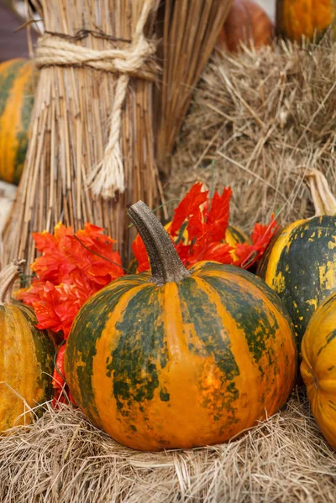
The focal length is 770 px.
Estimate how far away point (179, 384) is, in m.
0.85
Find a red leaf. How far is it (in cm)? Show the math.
Pixel: (257, 245)
Edges: (238, 266), (275, 220)
Apparent size = √((275 - 238)² + (266 - 220)²) = 59 px
Physical size ≈ 8.6 cm
Distance = focal length · physical size / apparent size = 770 · 8.6 / 59 = 112.2 cm
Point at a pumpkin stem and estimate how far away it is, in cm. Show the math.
Pixel: (157, 246)
Edges: (136, 203), (175, 281)
Apparent size = √((175 - 136)² + (281 - 203)²) = 87 px
Physical size ≈ 10.4 cm
Distance = focal length · physical size / apparent size = 770 · 10.4 / 87 = 92.0 cm
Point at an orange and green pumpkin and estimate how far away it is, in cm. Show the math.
Pixel: (179, 350)
Edges: (65, 357), (295, 344)
Apparent size = √((295 - 65)² + (357 - 344)²) = 230 px
Physical size ≈ 26.1 cm
Distance = focal length · physical size / apparent size = 770 · 26.1 / 230 = 87.4 cm
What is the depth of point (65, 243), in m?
1.12
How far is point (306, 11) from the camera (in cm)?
139.4
